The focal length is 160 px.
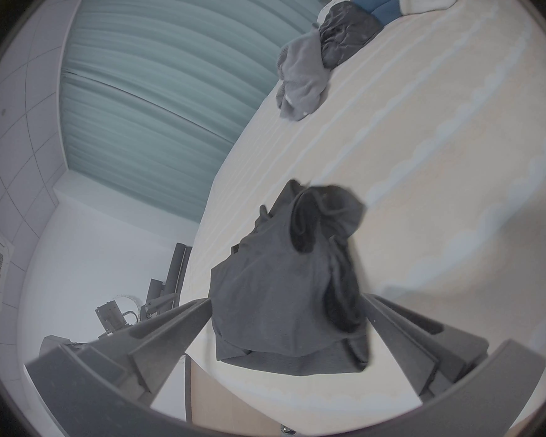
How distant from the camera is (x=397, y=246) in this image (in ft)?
0.316

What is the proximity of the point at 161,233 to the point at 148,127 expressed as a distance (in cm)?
150.4

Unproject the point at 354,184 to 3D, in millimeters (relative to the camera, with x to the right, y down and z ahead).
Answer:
(82, -34, 150)

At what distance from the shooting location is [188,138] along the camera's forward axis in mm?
1511

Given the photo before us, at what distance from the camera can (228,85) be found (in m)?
1.147

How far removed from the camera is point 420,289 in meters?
0.072

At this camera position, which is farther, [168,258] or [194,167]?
[168,258]

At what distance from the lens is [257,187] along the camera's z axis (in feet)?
1.239

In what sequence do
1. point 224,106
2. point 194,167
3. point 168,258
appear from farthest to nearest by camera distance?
point 168,258 → point 194,167 → point 224,106

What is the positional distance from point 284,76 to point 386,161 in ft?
1.082

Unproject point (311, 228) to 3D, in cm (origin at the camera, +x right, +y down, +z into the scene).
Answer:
(3.5, 0.9, 14.5)

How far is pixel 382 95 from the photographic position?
0.145 m

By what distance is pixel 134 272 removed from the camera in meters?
1.927

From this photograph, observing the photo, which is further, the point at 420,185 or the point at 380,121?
the point at 380,121

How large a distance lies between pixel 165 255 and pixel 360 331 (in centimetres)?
294.1

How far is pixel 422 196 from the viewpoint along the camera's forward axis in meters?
0.090

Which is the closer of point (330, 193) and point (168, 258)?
point (330, 193)

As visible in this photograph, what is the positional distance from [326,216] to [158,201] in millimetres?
2757

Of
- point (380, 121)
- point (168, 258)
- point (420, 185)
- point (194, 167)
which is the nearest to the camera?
point (420, 185)

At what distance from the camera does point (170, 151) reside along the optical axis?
160.4 cm

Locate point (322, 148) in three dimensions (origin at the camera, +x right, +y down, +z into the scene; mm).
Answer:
(70, -101, 216)

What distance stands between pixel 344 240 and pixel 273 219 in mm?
113

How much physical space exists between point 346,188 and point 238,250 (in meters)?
0.201
